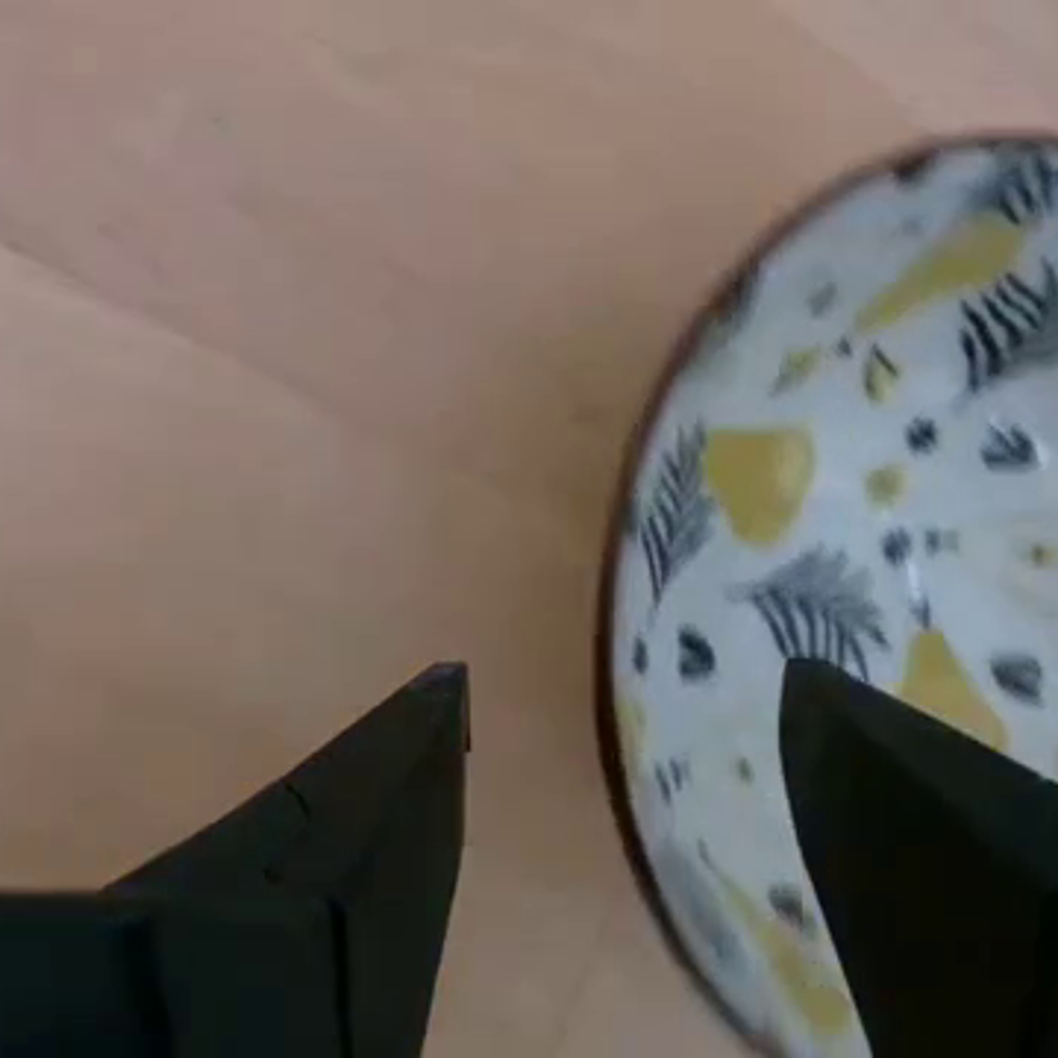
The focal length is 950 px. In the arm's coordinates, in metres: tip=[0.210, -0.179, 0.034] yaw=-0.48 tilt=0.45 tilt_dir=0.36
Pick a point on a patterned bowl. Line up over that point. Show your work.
Patterned bowl: at (1003, 559)
Going straight down, the gripper lands at: (492, 636)
Error right in the image ≈ 0.100 m
Error up in the image ≈ 0.013 m
Image right, in the arm's axes = (cos(yaw), sin(yaw)) = (cos(-0.48), sin(-0.48)) = (0.887, -0.462)
Image up, in the arm's axes = (-sin(yaw), cos(yaw)) = (0.462, 0.887)
Move = error right × image right + error up × image up = 0.100 × (0.887, -0.462) + 0.013 × (0.462, 0.887) = (0.095, -0.035) m
Target = tip + move = (0.210, -0.179) + (0.095, -0.035) = (0.305, -0.214) m
Length of the move = √(0.095² + (-0.035)²) = 0.101 m
Already lined up (within 0.02 m)? 0.101 ≥ 0.02, so no
